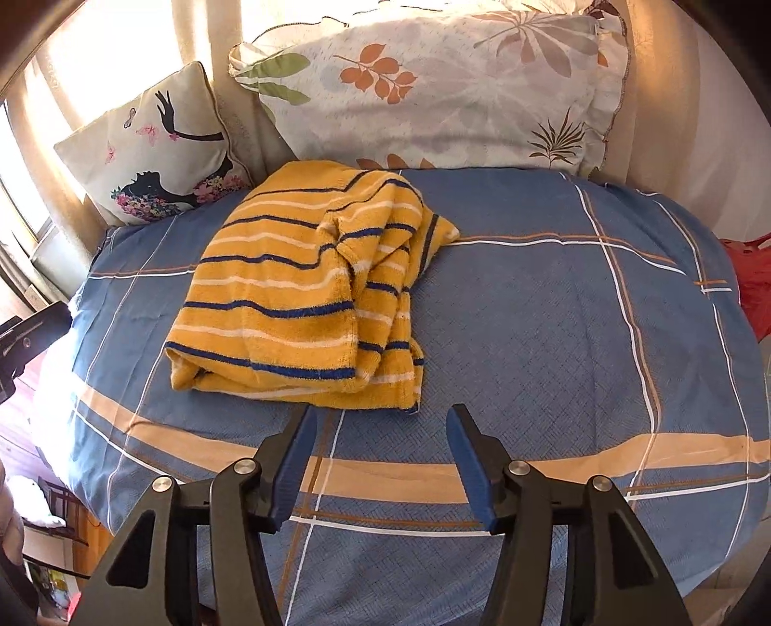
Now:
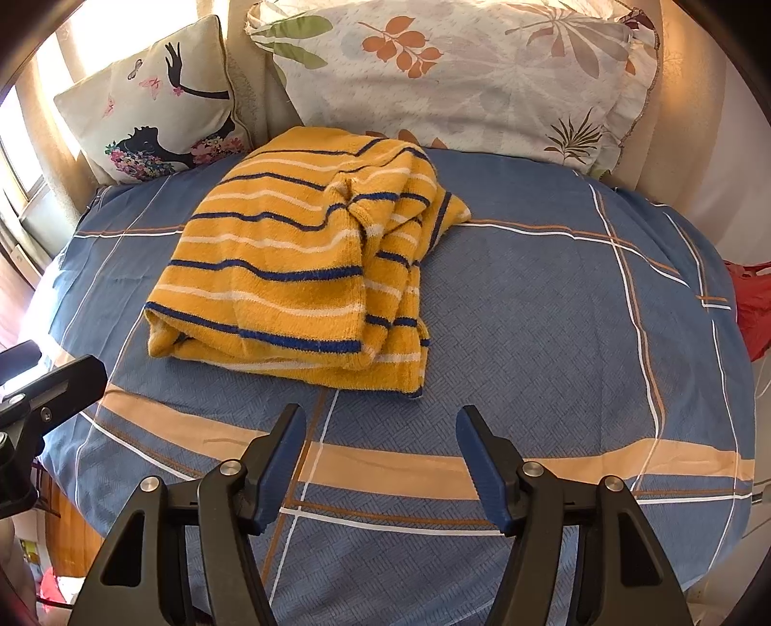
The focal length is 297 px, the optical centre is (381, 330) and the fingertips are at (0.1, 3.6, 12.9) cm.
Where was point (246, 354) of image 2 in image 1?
[260, 384]
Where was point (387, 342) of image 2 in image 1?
[381, 365]
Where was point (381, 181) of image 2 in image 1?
[365, 217]
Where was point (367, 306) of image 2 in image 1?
[359, 336]
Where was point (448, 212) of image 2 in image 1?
[435, 234]
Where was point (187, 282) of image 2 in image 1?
[202, 322]
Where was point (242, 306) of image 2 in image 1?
[252, 342]
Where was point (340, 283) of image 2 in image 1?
[334, 317]
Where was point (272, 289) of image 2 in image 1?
[277, 326]
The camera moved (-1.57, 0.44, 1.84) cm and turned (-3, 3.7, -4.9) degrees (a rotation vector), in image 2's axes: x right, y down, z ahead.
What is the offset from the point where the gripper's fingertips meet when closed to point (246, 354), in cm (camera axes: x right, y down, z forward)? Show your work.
In image 1: (260, 384)
Lens distortion: small
Corrected for the turn = (260, 384) rotated by (3, -3.7, 4.9) degrees = (234, 358)
Disparity in x = 234 − 246 = -12 px
Pixels from centre = 234 − 381 = -147 px
Depth = (focal length × move right − pixels from centre × move ahead) ÷ disparity = (297 × (-1.57) − (-147) × 1.84) ÷ (-12) = (-466.29 − (-270.48)) ÷ (-12) = -195.81 ÷ (-12) = 16.3 cm
Right of the camera ≈ -8.0 cm
Down from the camera ≈ 1.4 cm
From the fingertips = (right, down, depth) − fingertips = (-8.0, 1.4, 16.3) − (0.1, 3.6, 12.9) = (-8.1, -2.2, 3.4) cm
Between the fingers? no
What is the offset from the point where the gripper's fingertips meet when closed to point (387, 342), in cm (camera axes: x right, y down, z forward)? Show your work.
In image 1: (381, 365)
Lens distortion: small
Corrected for the turn = (381, 365) rotated by (3, -3.7, 4.9) degrees = (360, 348)
Disparity in x = 360 − 387 = -27 px
Pixels from centre = 360 − 381 = -21 px
Depth = (focal length × move right − pixels from centre × move ahead) ÷ disparity = (297 × (-1.57) − (-21) × 1.84) ÷ (-27) = (-466.29 − (-38.64)) ÷ (-27) = -427.65 ÷ (-27) = 15.8 cm
Right of the camera = (x − centre x) × depth ÷ focal length = (387 − 381) × 15.8 ÷ 297 = 0.3 cm
Down from the camera = (y − centre y) × depth ÷ focal length = (342 − 330) × 15.8 ÷ 297 = 0.6 cm
From the fingertips = (right, down, depth) − fingertips = (0.3, 0.6, 15.8) − (0.1, 3.6, 12.9) = (0.2, -3.0, 2.9) cm
Between the fingers? no
